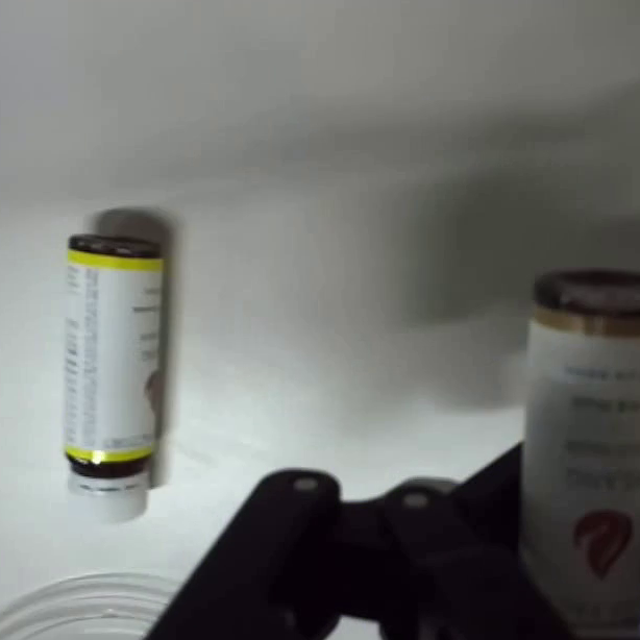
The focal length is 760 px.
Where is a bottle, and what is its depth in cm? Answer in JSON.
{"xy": [114, 264], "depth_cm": 20.0}
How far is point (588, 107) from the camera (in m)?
0.218
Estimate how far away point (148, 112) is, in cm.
20.9
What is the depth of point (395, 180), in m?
0.219
